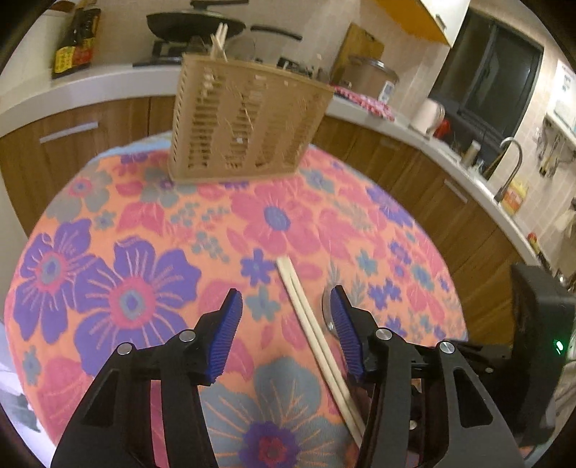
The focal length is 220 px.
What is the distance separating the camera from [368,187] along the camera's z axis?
0.404 m

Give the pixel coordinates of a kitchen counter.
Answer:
(90, 86)

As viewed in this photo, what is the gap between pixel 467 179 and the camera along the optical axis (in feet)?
2.225

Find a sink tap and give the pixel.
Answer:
(520,158)

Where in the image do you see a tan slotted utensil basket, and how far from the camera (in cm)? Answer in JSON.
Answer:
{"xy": [245, 122], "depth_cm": 21.1}

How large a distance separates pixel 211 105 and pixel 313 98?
12.1cm

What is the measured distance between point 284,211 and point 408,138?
788mm

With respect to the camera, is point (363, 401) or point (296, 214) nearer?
point (363, 401)

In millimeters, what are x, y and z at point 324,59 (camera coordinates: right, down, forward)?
(194, -949, 879)

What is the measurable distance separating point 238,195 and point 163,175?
0.321 feet

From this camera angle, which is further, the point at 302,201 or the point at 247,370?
the point at 302,201

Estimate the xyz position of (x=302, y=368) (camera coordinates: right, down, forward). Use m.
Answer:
(0.011, 0.097, 0.144)

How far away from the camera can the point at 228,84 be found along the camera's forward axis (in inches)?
6.57

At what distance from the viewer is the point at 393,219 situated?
353mm

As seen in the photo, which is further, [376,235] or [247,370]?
[376,235]

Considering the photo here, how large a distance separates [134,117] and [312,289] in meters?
0.418

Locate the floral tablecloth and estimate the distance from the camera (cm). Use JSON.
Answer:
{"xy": [151, 230], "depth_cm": 17.5}

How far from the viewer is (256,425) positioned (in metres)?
0.104

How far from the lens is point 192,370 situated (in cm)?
6.1

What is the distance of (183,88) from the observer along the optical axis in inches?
6.07

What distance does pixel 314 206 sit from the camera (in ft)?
0.944
